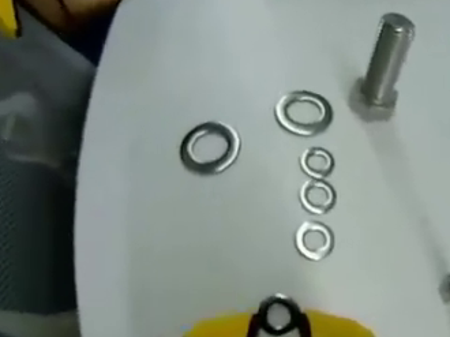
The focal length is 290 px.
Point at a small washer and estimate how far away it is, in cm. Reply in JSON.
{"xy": [315, 255], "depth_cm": 13.6}
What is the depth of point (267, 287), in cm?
13.0
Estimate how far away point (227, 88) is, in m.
0.19
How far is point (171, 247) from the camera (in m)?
0.14
